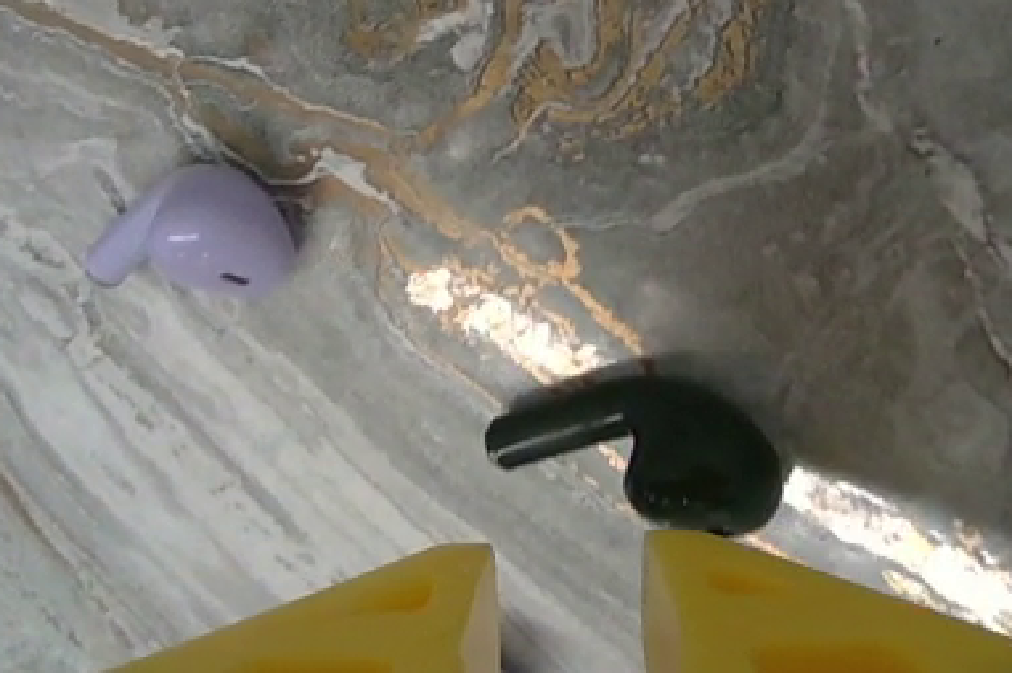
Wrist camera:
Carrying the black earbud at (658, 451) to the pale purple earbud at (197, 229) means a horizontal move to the left in the frame.
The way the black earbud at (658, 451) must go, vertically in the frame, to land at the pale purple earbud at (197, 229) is up.
